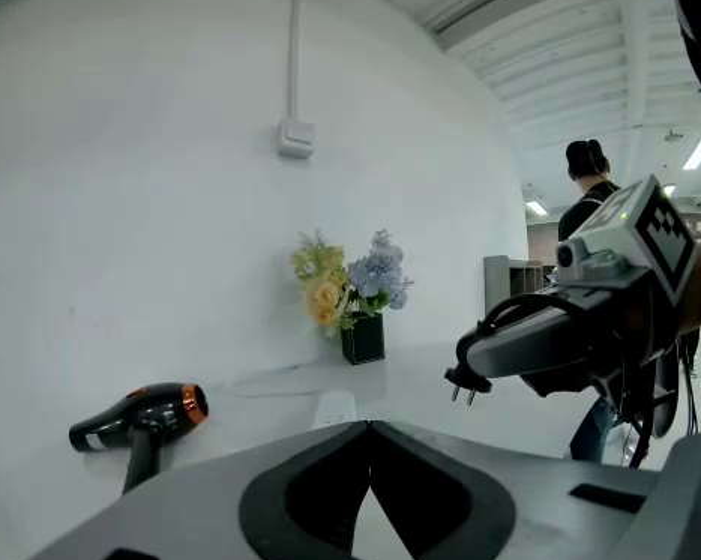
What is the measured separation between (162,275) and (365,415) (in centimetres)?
48.7

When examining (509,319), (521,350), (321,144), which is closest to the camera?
(521,350)

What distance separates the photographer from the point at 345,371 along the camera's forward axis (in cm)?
50.0

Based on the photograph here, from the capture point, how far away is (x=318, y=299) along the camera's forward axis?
1.273 feet

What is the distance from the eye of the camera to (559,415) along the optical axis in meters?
0.225

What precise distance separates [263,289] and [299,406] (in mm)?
287

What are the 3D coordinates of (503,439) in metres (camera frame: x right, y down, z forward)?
(0.200, 0.203, 0.213)

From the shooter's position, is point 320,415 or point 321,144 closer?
point 320,415

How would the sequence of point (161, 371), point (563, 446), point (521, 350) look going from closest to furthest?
point (521, 350)
point (563, 446)
point (161, 371)

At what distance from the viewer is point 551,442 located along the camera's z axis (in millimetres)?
182

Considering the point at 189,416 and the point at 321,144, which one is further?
the point at 321,144

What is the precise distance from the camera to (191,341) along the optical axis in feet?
1.416

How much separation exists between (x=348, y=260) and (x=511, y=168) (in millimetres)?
1777

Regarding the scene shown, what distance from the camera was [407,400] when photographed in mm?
348

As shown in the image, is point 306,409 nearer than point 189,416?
No

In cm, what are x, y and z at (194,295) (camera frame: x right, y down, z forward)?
(-33.9, 2.4, 44.5)

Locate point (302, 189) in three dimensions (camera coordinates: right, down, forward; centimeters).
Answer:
(-12.9, -24.2, 59.7)

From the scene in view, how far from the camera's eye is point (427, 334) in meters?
0.839

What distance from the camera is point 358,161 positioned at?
69.9cm

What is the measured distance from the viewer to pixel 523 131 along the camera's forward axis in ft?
6.823

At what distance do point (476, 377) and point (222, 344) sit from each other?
1.680ft

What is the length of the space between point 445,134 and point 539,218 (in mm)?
4604

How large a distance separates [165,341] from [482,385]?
560 mm
